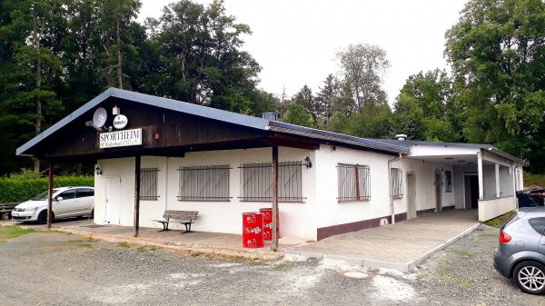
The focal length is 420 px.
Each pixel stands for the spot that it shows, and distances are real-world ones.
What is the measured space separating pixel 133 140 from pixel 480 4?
34266 millimetres

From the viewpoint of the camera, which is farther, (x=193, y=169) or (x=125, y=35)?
(x=125, y=35)

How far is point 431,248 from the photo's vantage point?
10.4 m

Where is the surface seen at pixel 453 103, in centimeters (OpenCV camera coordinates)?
(2029, -549, 4669)

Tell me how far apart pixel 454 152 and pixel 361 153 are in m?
4.57

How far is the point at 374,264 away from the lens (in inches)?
336

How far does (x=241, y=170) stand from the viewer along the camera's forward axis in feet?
42.3

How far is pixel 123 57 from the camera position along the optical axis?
126 ft

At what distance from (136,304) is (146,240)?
617 cm

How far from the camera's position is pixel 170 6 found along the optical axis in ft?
148

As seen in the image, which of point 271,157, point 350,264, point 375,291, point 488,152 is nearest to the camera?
point 375,291

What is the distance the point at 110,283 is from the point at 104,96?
6.70 metres

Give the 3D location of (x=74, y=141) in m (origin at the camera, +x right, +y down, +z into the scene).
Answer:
(-6.75, -0.40, 14.17)

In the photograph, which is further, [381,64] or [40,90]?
[381,64]

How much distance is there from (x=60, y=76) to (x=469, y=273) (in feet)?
123

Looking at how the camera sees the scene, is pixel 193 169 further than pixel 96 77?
No

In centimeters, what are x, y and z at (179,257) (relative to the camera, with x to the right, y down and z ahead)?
(-226, 254, 1014)

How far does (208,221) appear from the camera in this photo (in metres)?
13.5

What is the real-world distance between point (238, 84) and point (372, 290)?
132 feet

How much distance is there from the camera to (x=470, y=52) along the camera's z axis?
3441cm

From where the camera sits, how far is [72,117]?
43.9 ft

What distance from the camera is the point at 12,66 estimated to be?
3184 centimetres

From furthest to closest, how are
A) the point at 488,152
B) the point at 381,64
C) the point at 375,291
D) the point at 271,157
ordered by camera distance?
1. the point at 381,64
2. the point at 488,152
3. the point at 271,157
4. the point at 375,291
